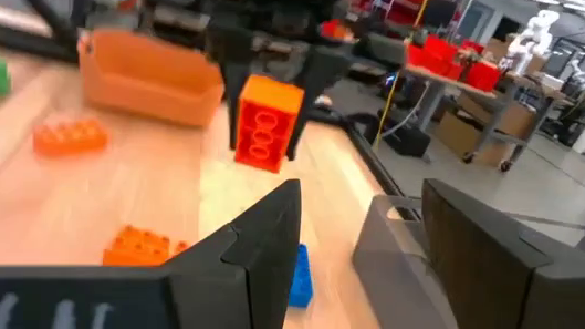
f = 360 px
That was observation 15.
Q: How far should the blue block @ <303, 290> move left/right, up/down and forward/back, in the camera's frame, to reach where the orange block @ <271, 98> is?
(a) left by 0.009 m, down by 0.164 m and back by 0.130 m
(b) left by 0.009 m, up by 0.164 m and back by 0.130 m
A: (b)
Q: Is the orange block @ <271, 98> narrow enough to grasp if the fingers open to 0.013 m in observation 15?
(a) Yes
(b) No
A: (b)
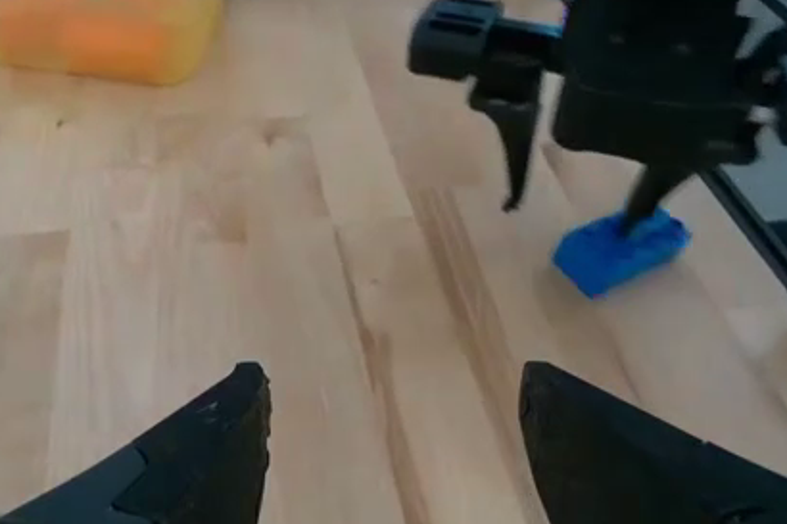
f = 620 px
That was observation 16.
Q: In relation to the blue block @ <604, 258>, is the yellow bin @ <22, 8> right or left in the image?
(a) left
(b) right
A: (a)
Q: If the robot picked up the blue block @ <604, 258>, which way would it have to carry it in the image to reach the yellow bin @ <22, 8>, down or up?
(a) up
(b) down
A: (a)
